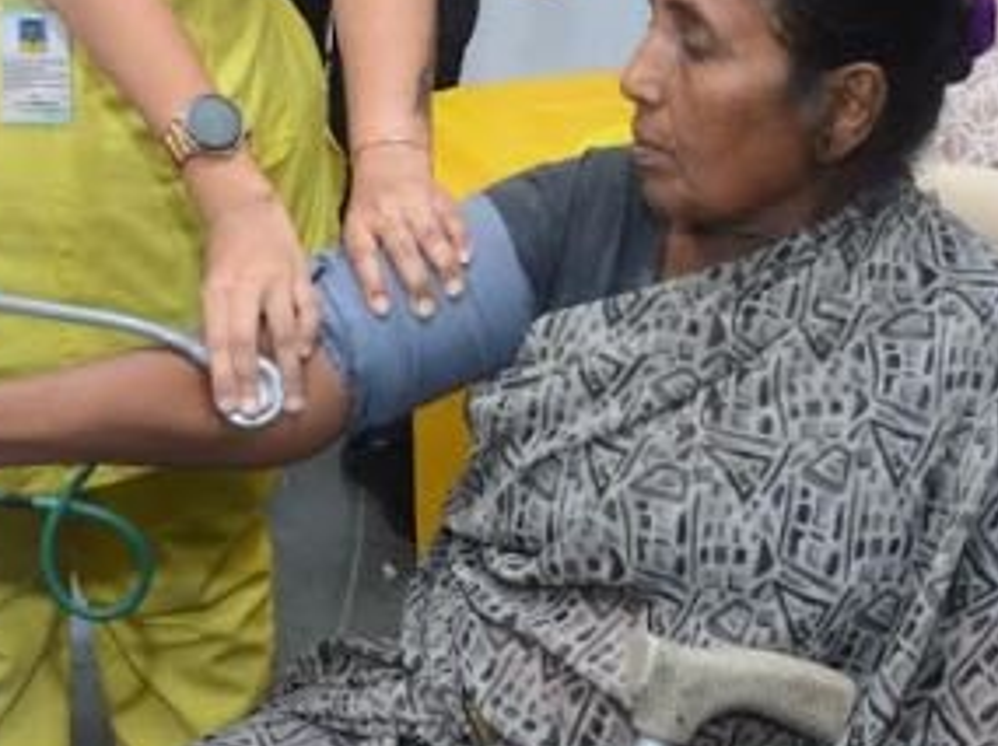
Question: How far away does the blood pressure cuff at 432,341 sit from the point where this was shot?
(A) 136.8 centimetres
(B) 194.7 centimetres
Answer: (B)

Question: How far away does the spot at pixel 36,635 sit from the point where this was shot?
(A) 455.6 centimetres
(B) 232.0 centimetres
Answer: (B)

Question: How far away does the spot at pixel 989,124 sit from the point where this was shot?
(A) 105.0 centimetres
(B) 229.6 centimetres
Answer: (B)

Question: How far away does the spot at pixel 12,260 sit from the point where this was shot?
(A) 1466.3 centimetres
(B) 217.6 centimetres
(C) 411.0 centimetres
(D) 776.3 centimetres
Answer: (B)

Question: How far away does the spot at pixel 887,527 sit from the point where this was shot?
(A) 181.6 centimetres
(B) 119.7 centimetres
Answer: (A)

